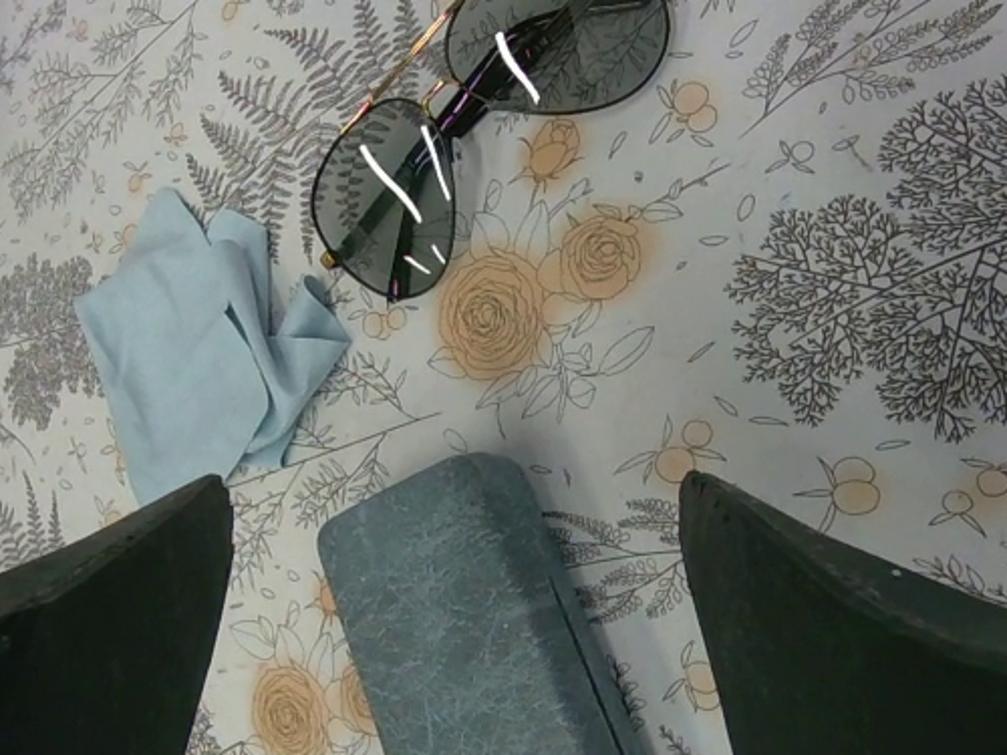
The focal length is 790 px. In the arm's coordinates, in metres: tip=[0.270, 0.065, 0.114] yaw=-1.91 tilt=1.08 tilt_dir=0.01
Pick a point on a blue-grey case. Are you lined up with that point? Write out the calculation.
Blue-grey case: at (484, 649)
Spot straight below the gripper: (640, 489)
Error right in the picture ≈ -0.034 m
Error up in the picture ≈ -0.043 m
Picture right, in the arm's axes = (cos(yaw), sin(yaw)) = (cos(-1.91), sin(-1.91)) = (-0.333, -0.943)
Picture up, in the arm's axes = (-sin(yaw), cos(yaw)) = (0.943, -0.333)
Move = error right × picture right + error up × picture up = -0.034 × (-0.333, -0.943) + (-0.043) × (0.943, -0.333) = (-0.029, 0.046) m
Goal = tip + move = (0.270, 0.065) + (-0.029, 0.046) = (0.241, 0.111) m
Length of the move = √((-0.029)² + 0.046²) = 0.054 m
Lined up (within 0.02 m)? 0.054 ≥ 0.02, so no
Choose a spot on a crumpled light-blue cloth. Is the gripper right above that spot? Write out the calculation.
Crumpled light-blue cloth: at (212, 357)
Spot straight below the gripper: (640, 489)
Error right in the picture ≈ -0.170 m
Error up in the picture ≈ 0.052 m
Picture right, in the arm's axes = (cos(yaw), sin(yaw)) = (cos(-1.91), sin(-1.91)) = (-0.333, -0.943)
Picture up, in the arm's axes = (-sin(yaw), cos(yaw)) = (0.943, -0.333)
Move = error right × picture right + error up × picture up = -0.170 × (-0.333, -0.943) + 0.052 × (0.943, -0.333) = (0.106, 0.143) m
Goal = tip + move = (0.270, 0.065) + (0.106, 0.143) = (0.376, 0.208) m
Length of the move = √(0.106² + 0.143²) = 0.178 m
Lined up (within 0.02 m)? 0.178 ≥ 0.02, so no
